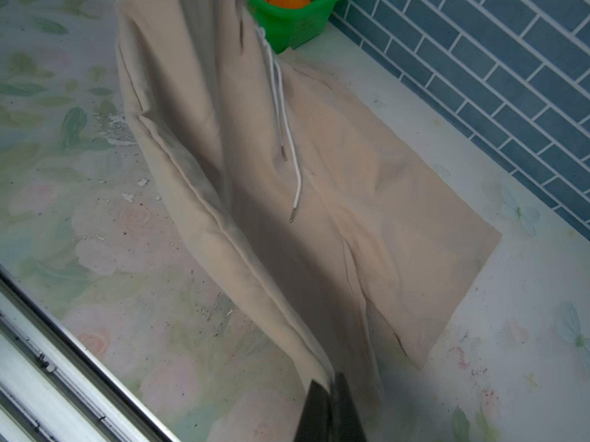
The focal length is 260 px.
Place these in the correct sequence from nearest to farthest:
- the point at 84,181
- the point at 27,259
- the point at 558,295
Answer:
the point at 27,259, the point at 84,181, the point at 558,295

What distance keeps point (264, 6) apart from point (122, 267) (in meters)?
0.411

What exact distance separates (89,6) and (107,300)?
460 millimetres

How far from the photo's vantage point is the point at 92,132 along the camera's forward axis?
0.381 metres

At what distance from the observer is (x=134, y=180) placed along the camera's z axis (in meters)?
0.361

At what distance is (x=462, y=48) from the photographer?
52.0 cm

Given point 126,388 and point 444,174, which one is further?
point 444,174

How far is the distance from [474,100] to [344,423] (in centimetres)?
68.9

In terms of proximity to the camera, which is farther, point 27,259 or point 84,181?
point 84,181

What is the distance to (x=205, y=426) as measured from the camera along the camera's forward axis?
0.258 meters

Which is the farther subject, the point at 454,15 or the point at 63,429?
the point at 454,15

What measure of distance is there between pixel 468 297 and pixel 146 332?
44.0cm

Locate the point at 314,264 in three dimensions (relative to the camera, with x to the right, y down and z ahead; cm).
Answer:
(2.9, 5.7, 35.5)

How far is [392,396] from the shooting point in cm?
29.9

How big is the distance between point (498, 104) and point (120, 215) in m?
0.703

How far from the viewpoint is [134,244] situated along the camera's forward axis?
32.5cm

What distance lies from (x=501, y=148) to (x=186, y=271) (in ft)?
2.245

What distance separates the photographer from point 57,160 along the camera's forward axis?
1.159 ft

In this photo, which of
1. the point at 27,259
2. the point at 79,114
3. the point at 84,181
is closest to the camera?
the point at 27,259

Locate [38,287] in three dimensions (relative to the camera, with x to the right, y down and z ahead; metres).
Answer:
(-0.248, 0.062, 0.289)

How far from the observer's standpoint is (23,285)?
28.8cm

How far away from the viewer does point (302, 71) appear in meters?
0.536

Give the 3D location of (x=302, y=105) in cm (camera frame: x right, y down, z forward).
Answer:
(1.6, -17.4, 43.8)
